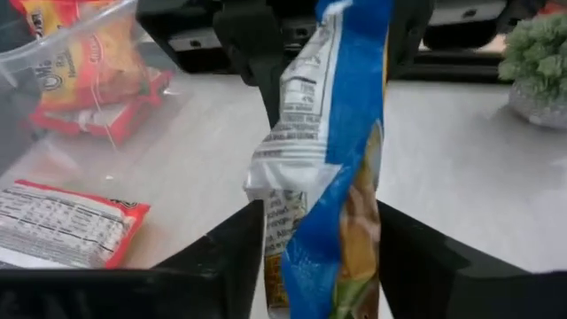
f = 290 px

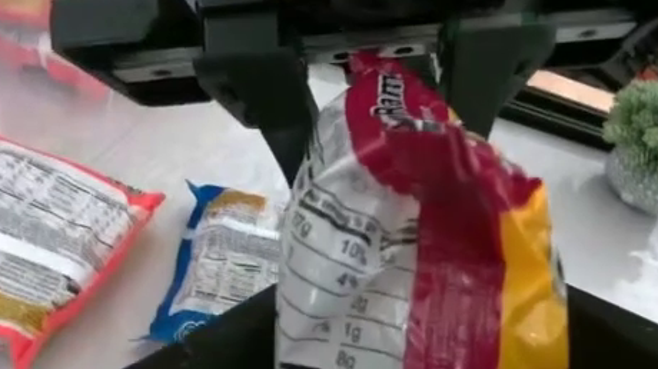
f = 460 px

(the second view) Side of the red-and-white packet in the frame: left.
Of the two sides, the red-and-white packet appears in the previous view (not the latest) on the left.
